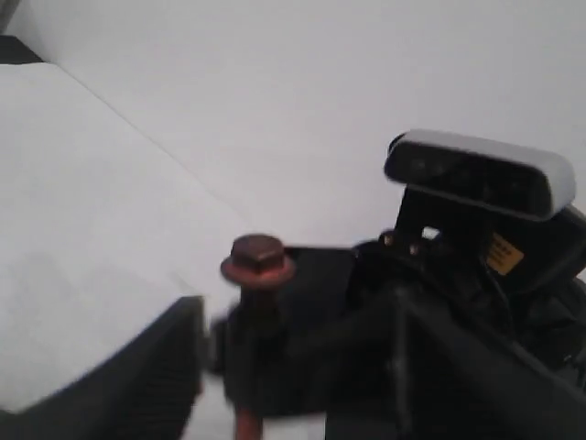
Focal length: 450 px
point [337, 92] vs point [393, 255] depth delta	0.39 m
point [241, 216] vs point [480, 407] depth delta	0.60 m
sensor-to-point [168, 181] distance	0.61 m
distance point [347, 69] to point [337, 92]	0.03 m
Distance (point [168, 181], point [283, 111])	0.18 m
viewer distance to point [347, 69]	0.56 m
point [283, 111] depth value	0.60 m
